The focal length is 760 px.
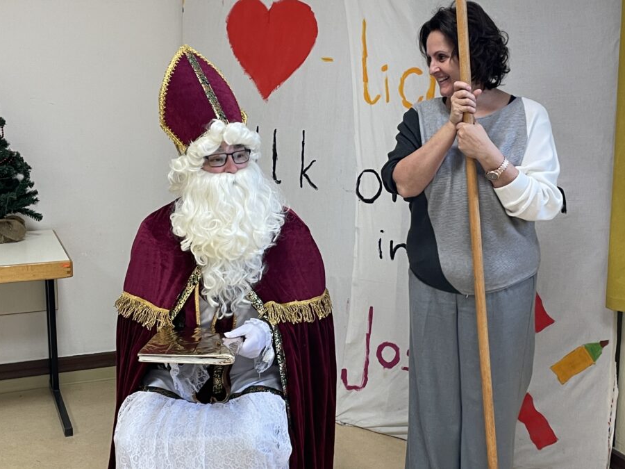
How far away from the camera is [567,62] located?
2.70 meters

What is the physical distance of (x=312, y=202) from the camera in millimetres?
3227

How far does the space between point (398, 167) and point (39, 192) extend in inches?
81.9

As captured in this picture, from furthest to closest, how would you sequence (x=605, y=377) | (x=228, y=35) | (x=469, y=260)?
(x=228, y=35) → (x=605, y=377) → (x=469, y=260)

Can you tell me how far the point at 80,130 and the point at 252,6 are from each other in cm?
102

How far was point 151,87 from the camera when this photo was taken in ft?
12.1

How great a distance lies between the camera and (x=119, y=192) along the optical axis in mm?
3700

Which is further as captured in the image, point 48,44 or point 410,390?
point 48,44

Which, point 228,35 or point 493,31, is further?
point 228,35

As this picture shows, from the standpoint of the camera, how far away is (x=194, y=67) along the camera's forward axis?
2.08 meters

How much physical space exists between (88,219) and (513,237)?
7.46 feet

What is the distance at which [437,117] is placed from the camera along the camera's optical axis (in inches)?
84.7

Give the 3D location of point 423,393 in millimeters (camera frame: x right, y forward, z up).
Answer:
(333, 2269, -475)

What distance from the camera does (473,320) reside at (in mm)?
2137

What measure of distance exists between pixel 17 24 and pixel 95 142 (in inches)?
24.6

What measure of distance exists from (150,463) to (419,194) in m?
1.02

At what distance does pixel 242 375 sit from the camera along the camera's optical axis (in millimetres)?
2123

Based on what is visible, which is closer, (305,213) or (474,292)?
(474,292)

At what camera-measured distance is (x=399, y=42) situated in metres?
2.97

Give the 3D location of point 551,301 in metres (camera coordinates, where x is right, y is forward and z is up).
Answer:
(0.89, 2.82, -0.25)

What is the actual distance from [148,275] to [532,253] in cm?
108

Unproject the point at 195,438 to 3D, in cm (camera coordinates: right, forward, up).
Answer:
(-28, 183, -49)

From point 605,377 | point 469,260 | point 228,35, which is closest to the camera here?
point 469,260
